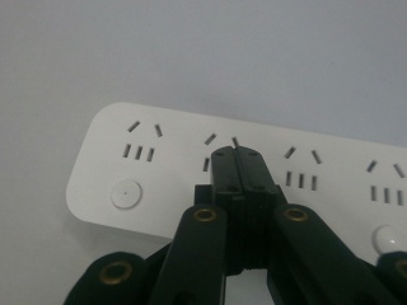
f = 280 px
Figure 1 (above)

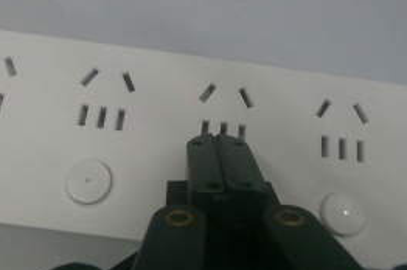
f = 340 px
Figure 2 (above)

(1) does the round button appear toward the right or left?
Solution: left
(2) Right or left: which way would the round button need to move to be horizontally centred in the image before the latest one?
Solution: right
